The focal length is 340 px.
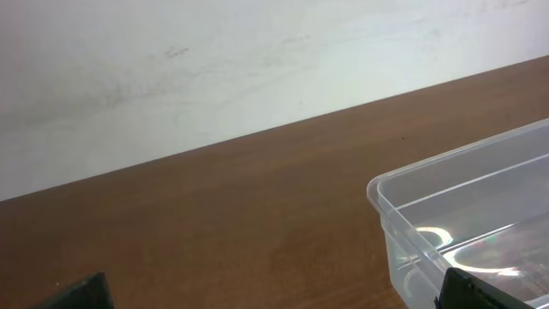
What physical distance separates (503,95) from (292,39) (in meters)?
0.36

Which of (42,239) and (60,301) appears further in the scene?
(42,239)

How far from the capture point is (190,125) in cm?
61.2

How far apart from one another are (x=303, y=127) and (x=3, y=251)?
48.3cm

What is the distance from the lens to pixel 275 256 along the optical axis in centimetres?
34.5

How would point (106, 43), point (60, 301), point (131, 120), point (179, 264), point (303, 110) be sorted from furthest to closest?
point (303, 110)
point (131, 120)
point (106, 43)
point (179, 264)
point (60, 301)

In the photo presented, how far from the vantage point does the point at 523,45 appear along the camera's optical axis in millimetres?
654

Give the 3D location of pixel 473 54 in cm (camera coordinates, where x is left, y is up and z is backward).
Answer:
(-37.8, 18.9, -64.5)

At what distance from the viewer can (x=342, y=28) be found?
23.01 inches

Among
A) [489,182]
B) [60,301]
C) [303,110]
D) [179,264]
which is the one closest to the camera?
[60,301]

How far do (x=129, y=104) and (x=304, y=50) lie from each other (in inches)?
12.20

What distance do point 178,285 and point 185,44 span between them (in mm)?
379

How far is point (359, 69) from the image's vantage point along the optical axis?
0.62m

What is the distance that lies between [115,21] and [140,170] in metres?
0.24

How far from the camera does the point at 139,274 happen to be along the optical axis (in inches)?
14.27

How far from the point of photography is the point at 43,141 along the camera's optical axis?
0.58 m

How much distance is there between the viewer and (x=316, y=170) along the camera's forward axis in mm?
475

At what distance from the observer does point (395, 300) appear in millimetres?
271

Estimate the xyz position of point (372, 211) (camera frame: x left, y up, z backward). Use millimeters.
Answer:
(-109, -63, -374)

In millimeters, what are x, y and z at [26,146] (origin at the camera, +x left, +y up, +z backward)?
(420, 14, -579)

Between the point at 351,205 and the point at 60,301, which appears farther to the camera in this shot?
the point at 351,205

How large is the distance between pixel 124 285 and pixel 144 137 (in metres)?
0.31

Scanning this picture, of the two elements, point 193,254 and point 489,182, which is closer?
point 489,182
